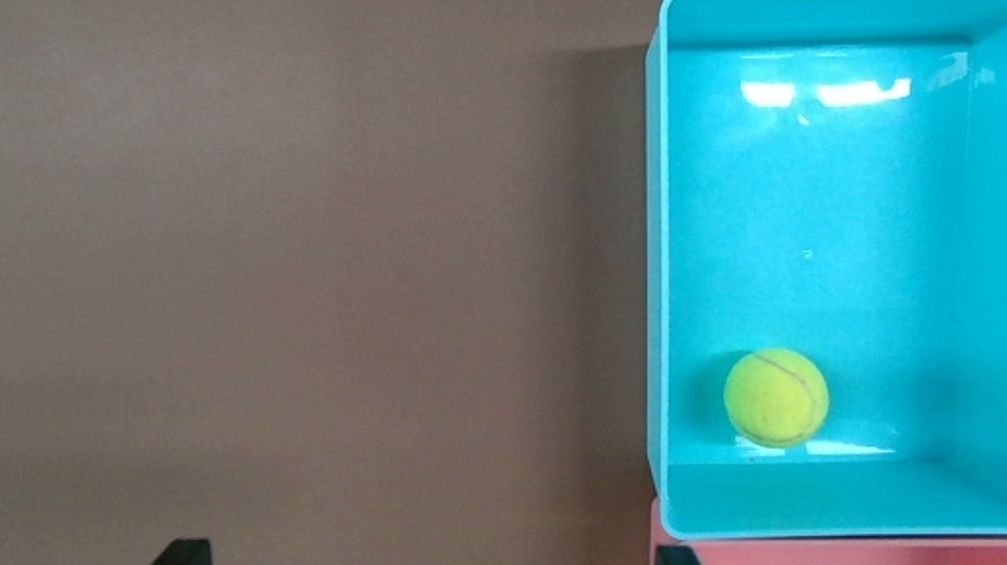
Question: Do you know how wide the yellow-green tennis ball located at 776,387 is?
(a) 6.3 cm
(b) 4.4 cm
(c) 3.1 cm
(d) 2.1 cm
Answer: (a) 6.3 cm

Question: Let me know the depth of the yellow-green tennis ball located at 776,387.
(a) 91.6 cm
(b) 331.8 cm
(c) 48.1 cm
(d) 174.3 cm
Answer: (c) 48.1 cm

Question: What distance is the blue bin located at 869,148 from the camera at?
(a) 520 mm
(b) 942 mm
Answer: (a) 520 mm

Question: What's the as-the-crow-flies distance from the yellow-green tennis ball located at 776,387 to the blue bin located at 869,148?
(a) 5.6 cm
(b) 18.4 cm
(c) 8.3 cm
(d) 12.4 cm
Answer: (b) 18.4 cm

